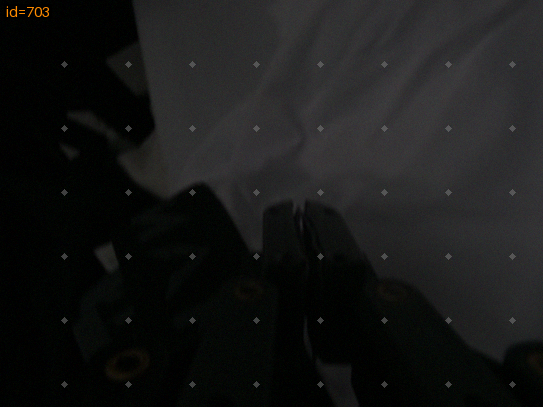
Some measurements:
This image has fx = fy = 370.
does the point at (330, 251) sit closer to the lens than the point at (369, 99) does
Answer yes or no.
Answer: Yes
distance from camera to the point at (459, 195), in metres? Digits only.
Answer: 0.119
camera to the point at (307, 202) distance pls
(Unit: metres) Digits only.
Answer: 0.115
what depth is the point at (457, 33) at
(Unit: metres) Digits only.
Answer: 0.132
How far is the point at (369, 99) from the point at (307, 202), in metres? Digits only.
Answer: 0.056
